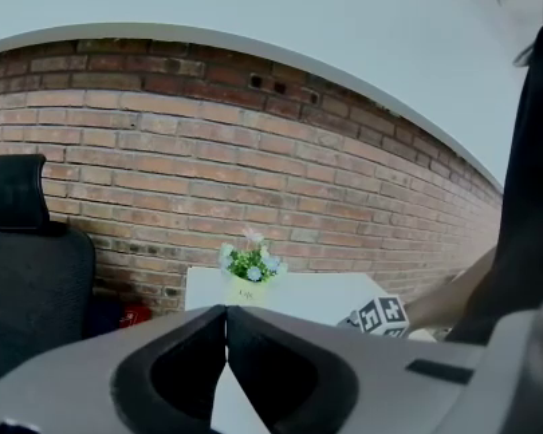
> Which is further into the scene, the point at (339, 139) or the point at (201, 298)?
The point at (339, 139).
> How far does the camera sit from the point at (224, 277), in millimetres?
Roughly 630 mm.
> The point at (294, 27) vs the point at (232, 169): is the first one nearer the camera?
Yes.
> Estimate the camera's range to the point at (61, 99). Give it in millimetres.
Roughly 335 mm.
> Does the point at (199, 107) lie beyond 800 mm of the camera?
No.
> Not the pixel distance, the real one: how far is the point at (294, 27) from the point at (199, 107), in millimetres?
Roughly 332 mm.
